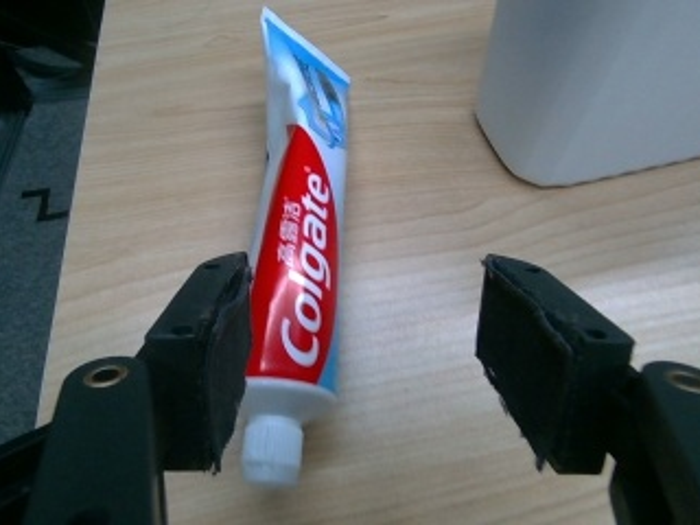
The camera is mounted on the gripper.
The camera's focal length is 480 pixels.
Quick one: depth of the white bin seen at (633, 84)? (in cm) 17.0 cm
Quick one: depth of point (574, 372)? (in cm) 7.3 cm
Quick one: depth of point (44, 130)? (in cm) 112.4 cm
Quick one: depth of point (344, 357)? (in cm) 17.7 cm
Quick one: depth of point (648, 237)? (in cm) 20.5 cm
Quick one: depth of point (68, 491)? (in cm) 4.7 cm
